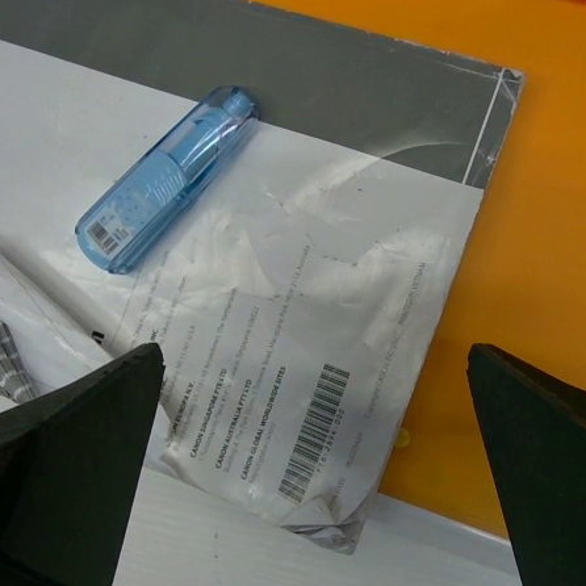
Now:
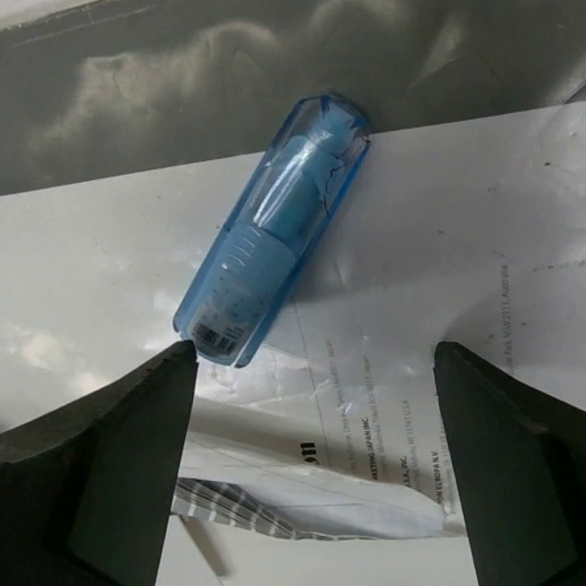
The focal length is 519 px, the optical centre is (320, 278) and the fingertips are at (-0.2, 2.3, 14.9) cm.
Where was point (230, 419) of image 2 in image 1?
[54, 286]
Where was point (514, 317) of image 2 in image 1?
[298, 287]
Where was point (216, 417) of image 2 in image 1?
[44, 277]
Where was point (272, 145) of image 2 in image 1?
[202, 101]
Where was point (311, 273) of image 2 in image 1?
[191, 204]
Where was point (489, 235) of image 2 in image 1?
[307, 220]
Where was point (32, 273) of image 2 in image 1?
out of view
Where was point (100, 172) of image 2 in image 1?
[86, 62]
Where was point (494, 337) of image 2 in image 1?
[279, 297]
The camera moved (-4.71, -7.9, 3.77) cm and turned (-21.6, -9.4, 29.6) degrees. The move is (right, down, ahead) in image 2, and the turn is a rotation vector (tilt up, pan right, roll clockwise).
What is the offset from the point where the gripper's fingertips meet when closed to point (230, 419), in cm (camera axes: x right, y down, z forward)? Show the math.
Match in image 1: (54, 286)
Lens distortion: small
Corrected for the turn = (54, 286) rotated by (21.6, 9.4, -29.6) degrees = (135, 205)
Parallax in y = 205 - 419 = -214 px
Pixels from centre = 205 - 278 = -73 px
Depth = (focal length × move down - pixels from centre × move ahead) / parallax = (519 × (-7.9) - (-73) × 3.77) / (-214) = (-4100.1 - (-275.21)) / (-214) = -3824.89 / (-214) = 17.9 cm
Right of the camera = (x - centre x) × depth / focal length = (230 - 320) × 17.9 / 519 = -3.1 cm
Down from the camera = (y - centre y) × depth / focal length = (419 - 278) × 17.9 / 519 = 4.9 cm
Offset = (right, down, depth) - fingertips = (-3.1, 4.9, 17.9) - (-0.2, 2.3, 14.9) = (-2.9, 2.6, 3.0) cm
Between the fingers? no
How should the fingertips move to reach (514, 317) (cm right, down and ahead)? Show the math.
Match in image 1: (298, 287)
Lens distortion: small
Corrected for the turn = (298, 287) rotated by (21.6, 9.4, -29.6) degrees = (337, 79)
Parallax in y = 79 - 317 = -238 px
Pixels from centre = 79 - 278 = -199 px
Depth = (focal length × move down - pixels from centre × move ahead) / parallax = (519 × (-7.9) - (-199) × 3.77) / (-238) = (-4100.1 - (-750.23)) / (-238) = -3349.87 / (-238) = 14.1 cm
Right of the camera = (x - centre x) × depth / focal length = (514 - 320) × 14.1 / 519 = 5.3 cm
Down from the camera = (y - centre y) × depth / focal length = (317 - 278) × 14.1 / 519 = 1.1 cm
Offset = (right, down, depth) - fingertips = (5.3, 1.1, 14.1) - (-0.2, 2.3, 14.9) = (5.5, -1.2, -0.8) cm
Between the fingers? no
